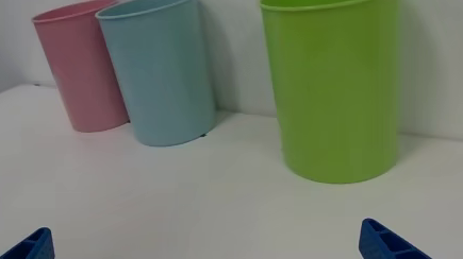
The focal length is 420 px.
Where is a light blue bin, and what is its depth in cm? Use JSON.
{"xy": [160, 58], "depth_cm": 60.7}
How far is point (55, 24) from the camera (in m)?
0.677
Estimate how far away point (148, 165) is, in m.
0.641
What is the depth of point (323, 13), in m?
0.400
